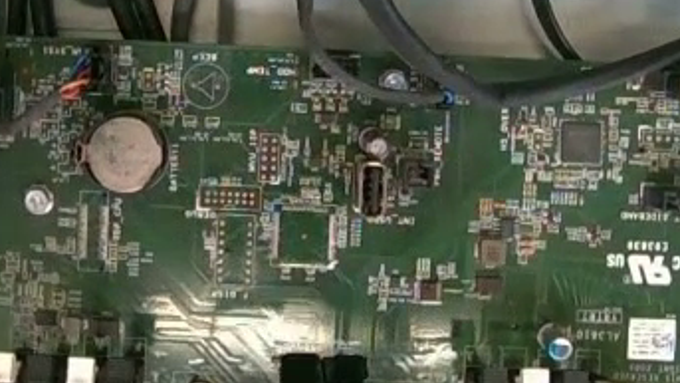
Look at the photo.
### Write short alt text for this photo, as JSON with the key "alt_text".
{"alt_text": "Close view of a printed circuit board with chips, connectors and other small components, with cables crossing the top."}

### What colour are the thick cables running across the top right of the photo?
The thick cables are dark grey to black.

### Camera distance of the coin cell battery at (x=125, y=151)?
0.207 metres.

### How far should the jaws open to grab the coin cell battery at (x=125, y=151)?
0.022 metres.

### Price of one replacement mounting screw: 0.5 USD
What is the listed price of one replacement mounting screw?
One replacement mounting screw is listed at 0.5 USD.

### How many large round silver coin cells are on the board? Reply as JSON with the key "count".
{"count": 1}

